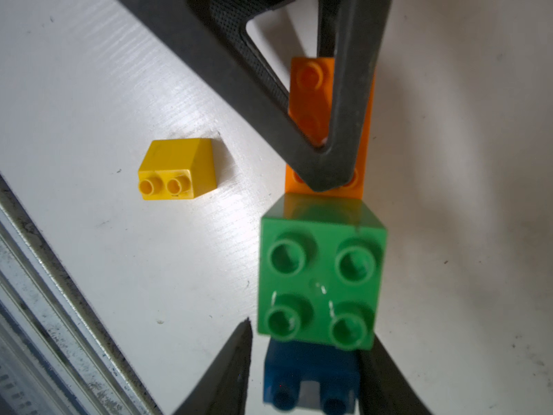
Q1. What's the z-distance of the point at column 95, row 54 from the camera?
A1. 151 mm.

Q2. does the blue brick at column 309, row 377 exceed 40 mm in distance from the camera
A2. Yes.

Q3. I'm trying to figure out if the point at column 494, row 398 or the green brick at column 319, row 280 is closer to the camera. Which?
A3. The green brick at column 319, row 280.

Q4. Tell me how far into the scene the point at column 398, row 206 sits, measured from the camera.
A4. 145 mm.

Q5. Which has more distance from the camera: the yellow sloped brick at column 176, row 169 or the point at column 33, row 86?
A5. The point at column 33, row 86.

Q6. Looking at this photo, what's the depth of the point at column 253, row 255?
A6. 169 mm.

